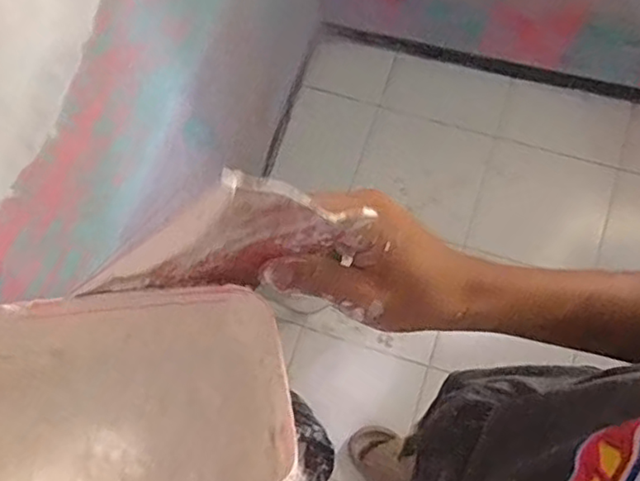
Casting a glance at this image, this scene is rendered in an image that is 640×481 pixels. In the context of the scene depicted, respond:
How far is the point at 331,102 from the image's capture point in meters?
1.611

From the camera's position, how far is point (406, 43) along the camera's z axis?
1.673 m

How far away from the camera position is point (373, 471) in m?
1.377

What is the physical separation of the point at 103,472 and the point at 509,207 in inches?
58.43

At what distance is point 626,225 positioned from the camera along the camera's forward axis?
5.504 feet

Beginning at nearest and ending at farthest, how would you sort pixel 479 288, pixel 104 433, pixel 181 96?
pixel 104 433, pixel 479 288, pixel 181 96

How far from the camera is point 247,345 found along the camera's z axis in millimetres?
347

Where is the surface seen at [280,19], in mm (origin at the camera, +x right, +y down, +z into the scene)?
(-78, -430, 1285)

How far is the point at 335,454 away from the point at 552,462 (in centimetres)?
108.2

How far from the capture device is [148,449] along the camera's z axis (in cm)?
33.3

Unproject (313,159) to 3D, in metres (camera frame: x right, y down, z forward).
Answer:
(-0.016, -0.188, 1.523)

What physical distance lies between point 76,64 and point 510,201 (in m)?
1.263

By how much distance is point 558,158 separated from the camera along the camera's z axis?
167.2 centimetres

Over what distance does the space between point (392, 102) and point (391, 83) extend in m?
0.052

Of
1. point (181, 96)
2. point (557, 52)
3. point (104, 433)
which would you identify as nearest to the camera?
point (104, 433)

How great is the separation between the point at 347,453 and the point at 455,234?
1.986 feet

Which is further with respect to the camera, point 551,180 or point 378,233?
point 551,180

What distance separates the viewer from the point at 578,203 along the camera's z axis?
168.0cm

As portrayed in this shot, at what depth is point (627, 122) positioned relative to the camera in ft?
5.546

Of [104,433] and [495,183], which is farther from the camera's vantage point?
[495,183]

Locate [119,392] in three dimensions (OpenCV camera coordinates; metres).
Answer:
(-0.109, 0.083, 0.338)

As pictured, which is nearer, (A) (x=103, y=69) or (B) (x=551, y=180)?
(A) (x=103, y=69)

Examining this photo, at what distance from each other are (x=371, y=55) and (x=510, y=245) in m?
0.610
